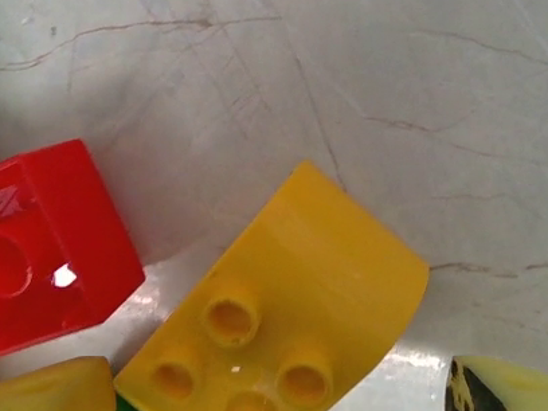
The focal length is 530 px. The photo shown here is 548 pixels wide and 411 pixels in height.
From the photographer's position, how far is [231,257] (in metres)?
0.088

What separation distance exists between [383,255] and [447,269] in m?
0.015

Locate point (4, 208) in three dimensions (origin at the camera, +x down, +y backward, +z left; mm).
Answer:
(1, -100, 51)

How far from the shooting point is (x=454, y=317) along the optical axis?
0.341 feet

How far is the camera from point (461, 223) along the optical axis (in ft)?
0.324

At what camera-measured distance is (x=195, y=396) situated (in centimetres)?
9.6

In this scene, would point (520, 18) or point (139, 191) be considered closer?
point (520, 18)

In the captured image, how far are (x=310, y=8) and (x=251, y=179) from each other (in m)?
0.034

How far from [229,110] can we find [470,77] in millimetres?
44

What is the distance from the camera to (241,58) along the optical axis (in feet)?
0.320

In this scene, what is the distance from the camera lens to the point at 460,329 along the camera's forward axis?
0.343 ft

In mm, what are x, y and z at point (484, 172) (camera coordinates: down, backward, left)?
(-6, -96, -38)

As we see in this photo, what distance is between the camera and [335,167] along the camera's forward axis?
10.0 centimetres

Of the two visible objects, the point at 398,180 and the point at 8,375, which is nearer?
the point at 398,180

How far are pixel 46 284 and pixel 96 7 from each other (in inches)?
2.12

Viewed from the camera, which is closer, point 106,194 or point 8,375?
point 106,194

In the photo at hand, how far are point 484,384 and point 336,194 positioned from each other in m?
0.039

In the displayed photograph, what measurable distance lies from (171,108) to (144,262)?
1.33 inches

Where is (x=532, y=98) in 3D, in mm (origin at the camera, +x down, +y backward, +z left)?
(-19, -91, -45)

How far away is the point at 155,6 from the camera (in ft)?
0.321

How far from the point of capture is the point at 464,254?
0.100 metres
